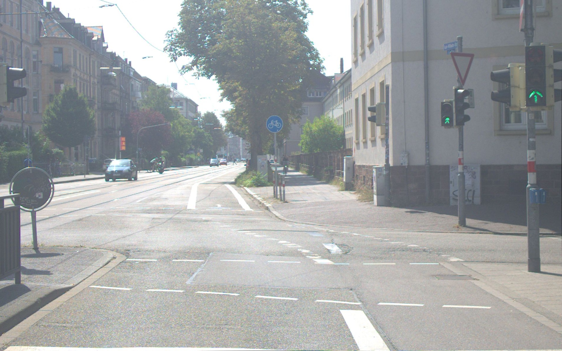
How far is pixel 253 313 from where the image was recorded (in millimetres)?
9918

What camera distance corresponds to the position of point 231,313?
389 inches

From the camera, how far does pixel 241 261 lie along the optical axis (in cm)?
1469

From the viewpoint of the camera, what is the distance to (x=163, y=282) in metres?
12.4

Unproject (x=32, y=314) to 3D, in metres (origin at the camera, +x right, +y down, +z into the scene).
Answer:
(-2.31, 1.33, 9.39)

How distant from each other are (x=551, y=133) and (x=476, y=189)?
7.74 feet

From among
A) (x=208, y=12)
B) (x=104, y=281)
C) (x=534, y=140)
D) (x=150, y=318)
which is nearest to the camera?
(x=150, y=318)

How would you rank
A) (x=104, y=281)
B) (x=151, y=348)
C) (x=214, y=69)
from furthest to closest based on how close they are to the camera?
(x=214, y=69) → (x=104, y=281) → (x=151, y=348)

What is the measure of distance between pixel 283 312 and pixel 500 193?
16.9m

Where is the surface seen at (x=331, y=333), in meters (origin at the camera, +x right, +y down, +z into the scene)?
(0.47, 1.42, 8.91)

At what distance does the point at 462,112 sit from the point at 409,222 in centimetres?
312

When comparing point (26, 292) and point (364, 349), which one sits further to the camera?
point (26, 292)

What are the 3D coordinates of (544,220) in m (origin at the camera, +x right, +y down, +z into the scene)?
(5.91, 1.07, 22.35)

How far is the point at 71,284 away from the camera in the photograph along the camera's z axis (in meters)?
11.9

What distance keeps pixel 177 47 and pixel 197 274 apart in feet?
172

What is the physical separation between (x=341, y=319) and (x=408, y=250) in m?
6.94

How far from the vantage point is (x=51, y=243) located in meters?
16.8

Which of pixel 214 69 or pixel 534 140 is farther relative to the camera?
pixel 214 69

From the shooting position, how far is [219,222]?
23.7 meters

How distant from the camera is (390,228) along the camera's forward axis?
22464 millimetres

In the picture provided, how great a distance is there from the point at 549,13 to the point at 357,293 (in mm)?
15837

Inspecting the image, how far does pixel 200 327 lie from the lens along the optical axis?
9175mm

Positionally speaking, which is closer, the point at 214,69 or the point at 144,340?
the point at 144,340
